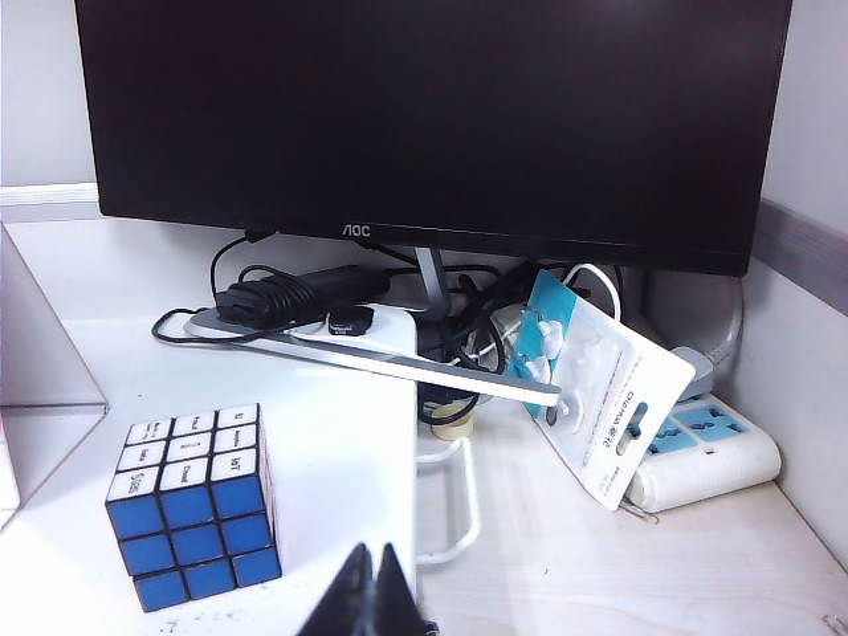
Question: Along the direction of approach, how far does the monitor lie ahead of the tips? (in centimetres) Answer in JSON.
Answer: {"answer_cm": 36.5}

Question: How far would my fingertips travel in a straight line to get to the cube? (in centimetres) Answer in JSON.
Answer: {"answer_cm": 17.2}

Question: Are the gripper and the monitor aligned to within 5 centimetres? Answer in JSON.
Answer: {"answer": true}

